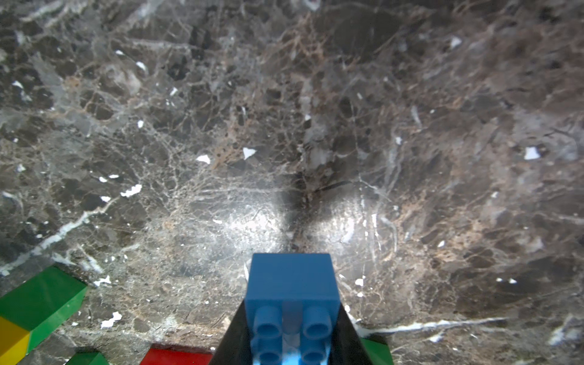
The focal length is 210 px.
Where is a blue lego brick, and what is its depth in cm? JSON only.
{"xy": [293, 299], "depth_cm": 7.2}
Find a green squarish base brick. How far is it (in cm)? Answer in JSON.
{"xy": [45, 300], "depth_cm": 15.3}
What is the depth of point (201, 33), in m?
0.10
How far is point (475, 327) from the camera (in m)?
0.15
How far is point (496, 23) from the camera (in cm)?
9.0
